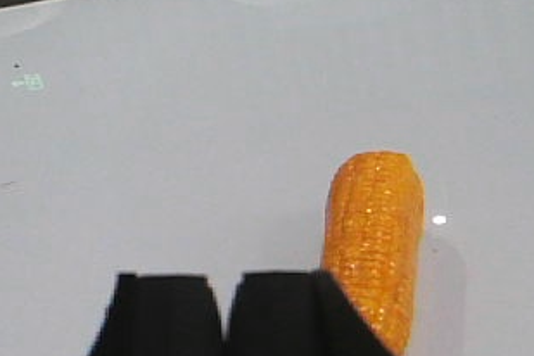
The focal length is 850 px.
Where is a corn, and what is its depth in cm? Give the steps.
Location: (377, 196)
Endpoints: (323, 245), (415, 256)
Size in the image = √((415 − 323)² + (256 − 245)²) = 93 px
Real size ≈ 3.9 cm
Depth = focal length × real size / size in the image = 850 × 3.9 / 93 = 35.6 cm
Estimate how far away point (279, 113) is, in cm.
56.8
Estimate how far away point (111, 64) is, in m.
0.714
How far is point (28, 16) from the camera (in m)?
0.892
